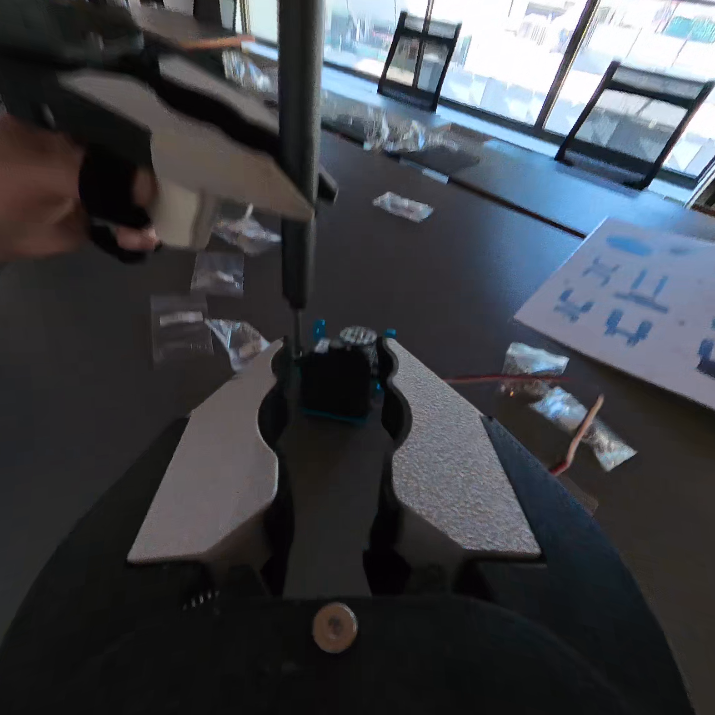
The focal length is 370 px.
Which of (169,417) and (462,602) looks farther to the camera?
(169,417)

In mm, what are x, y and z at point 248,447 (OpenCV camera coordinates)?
(-25, 21, 82)

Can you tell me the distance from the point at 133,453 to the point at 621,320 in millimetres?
389

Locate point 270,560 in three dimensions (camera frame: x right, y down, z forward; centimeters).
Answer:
(-4.2, 9.9, 17.1)

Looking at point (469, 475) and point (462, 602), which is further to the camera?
point (469, 475)

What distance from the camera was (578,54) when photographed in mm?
2747

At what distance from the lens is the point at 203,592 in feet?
0.200

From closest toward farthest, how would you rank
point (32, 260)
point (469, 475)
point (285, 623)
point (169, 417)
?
1. point (285, 623)
2. point (469, 475)
3. point (169, 417)
4. point (32, 260)

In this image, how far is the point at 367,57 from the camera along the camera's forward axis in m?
3.683

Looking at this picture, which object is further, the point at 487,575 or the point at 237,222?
the point at 237,222

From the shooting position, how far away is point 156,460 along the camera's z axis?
78mm

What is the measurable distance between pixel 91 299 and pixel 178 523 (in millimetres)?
283

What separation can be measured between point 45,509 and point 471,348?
284 mm

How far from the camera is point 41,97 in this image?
0.128 meters

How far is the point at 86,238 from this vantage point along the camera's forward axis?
8.57 inches

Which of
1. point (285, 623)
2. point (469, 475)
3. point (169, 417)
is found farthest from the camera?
point (169, 417)

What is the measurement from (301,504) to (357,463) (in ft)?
0.131

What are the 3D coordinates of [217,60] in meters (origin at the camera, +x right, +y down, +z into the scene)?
(-0.918, -1.914, 2.432)

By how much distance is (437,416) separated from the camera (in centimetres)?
9.4

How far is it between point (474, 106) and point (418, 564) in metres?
3.976

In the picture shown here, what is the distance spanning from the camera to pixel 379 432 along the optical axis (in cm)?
22.9

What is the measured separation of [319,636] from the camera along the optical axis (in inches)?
1.91

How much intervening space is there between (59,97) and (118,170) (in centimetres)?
2.8
